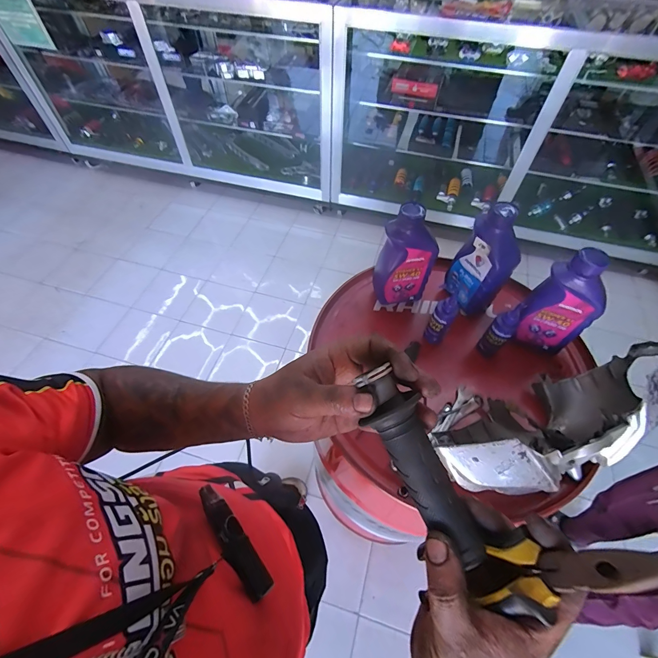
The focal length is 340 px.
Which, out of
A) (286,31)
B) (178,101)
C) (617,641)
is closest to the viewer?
(617,641)

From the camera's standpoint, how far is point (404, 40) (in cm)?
168.3

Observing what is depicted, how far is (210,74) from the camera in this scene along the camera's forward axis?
202.5cm

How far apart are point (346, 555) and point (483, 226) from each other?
1.241 m

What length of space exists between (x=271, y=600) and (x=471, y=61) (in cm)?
222.4

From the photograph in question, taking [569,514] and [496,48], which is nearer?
[569,514]

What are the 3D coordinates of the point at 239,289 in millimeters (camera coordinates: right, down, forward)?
(-546, -244, 2061)

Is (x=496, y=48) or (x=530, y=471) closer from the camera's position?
(x=530, y=471)

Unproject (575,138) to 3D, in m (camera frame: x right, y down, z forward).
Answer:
(1.316, -1.018, 1.794)

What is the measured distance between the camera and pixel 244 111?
7.102 feet

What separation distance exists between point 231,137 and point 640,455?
111.88 inches

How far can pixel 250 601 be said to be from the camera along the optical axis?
12.53 inches

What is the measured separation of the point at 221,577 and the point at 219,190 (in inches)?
96.39

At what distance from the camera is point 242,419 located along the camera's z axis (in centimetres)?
30.1

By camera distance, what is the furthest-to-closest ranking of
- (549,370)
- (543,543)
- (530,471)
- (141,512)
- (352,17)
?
(352,17) > (549,370) > (530,471) > (141,512) > (543,543)

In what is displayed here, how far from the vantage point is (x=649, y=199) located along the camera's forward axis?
1.927 m

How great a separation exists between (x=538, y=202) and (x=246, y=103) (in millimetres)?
1898

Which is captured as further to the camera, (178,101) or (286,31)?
(178,101)

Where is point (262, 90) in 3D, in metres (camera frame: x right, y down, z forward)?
(-0.401, -1.450, 2.047)

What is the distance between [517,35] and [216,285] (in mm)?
1979

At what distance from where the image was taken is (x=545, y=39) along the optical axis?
1.555 metres

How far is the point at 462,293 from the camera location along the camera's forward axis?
747 millimetres

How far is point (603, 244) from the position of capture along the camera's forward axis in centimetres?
192.9
